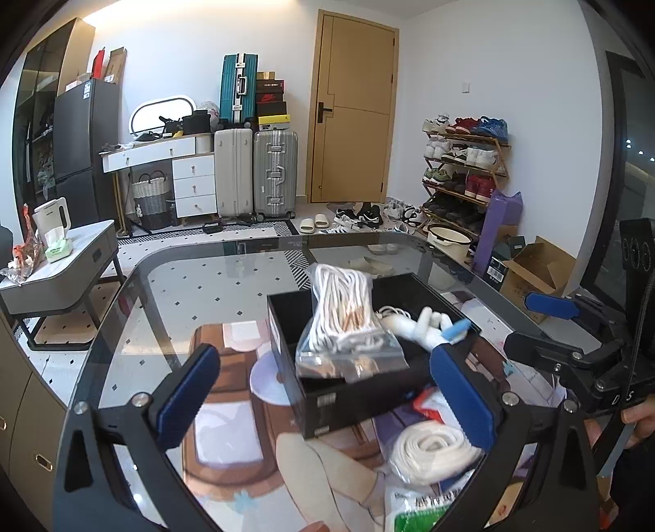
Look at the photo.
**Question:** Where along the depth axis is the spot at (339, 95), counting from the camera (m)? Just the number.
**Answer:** 2.063

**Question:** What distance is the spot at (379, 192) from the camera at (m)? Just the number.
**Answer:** 2.763

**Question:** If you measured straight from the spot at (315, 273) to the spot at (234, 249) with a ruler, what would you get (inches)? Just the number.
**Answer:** 13.4

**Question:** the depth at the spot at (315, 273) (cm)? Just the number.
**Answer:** 22.9

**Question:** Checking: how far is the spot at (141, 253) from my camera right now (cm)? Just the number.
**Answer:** 138.7

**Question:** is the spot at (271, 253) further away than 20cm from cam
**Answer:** Yes.

